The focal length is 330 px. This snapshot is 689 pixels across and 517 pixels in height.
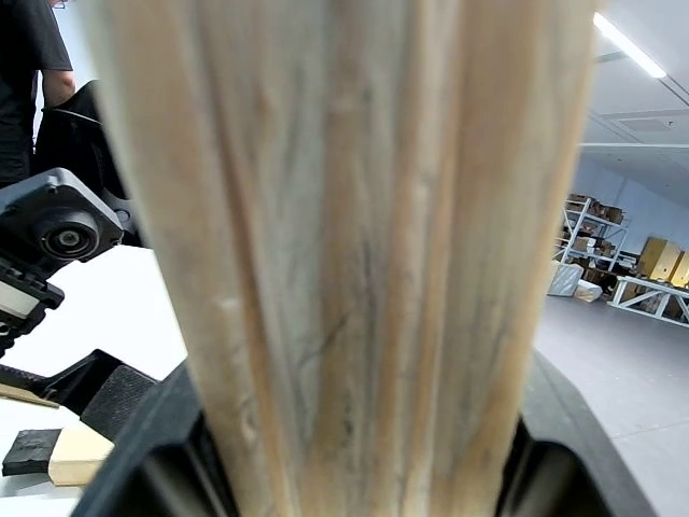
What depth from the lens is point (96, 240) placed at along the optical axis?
15.7 cm

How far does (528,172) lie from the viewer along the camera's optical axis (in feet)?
0.142

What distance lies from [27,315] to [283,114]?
0.181 meters

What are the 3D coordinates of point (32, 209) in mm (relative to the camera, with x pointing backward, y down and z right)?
(-145, -29, -145)

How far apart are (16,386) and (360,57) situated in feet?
0.703

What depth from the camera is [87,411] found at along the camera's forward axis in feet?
0.503

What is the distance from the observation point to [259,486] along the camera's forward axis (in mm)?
64

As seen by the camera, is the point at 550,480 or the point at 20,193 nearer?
the point at 550,480

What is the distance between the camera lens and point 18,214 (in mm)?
142

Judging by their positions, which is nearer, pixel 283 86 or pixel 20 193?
pixel 283 86

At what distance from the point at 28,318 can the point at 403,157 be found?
191mm

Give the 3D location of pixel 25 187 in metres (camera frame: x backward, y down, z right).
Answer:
(-0.145, -0.039, -0.149)

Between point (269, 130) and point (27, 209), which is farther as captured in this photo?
point (27, 209)

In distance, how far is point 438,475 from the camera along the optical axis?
64mm

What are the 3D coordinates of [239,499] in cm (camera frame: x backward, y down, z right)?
(-6.5, 4.4, -2.3)

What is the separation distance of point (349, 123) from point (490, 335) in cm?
3.9

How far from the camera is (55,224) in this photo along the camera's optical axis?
14.6 centimetres

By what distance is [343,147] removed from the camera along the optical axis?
0.137ft

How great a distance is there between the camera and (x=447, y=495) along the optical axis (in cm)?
6.5
